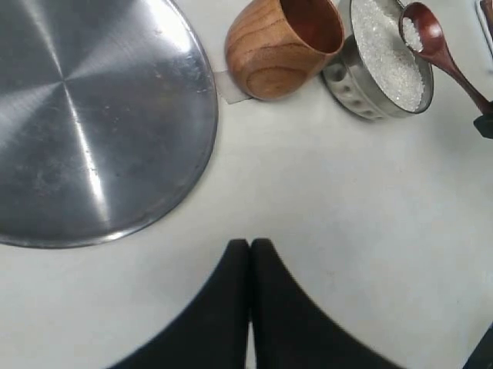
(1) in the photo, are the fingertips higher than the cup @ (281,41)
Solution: no
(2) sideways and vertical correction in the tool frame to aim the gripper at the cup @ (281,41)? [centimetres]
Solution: 2.4 to the right, then 6.1 up
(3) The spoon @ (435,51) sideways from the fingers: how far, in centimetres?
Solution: 18.9 to the right
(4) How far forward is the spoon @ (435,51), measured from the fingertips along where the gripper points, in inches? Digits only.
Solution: 11.8
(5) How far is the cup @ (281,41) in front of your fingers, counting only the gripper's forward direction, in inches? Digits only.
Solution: 6.9
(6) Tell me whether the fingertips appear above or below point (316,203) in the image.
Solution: below
